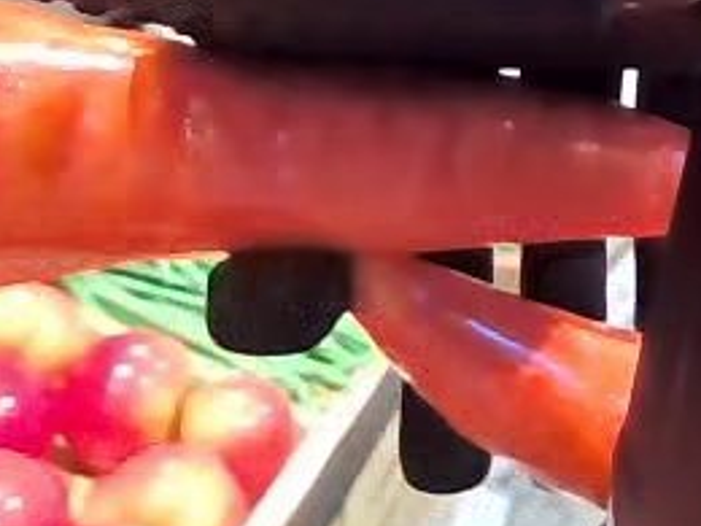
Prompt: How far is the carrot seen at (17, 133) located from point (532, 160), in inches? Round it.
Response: 2

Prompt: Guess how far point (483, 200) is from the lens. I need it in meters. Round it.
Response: 0.09

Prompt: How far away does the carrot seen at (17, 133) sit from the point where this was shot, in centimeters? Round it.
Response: 8

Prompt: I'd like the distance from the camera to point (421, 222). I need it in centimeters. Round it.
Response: 9

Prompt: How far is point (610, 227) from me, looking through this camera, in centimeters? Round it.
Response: 9

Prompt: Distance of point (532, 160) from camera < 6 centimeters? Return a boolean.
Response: False

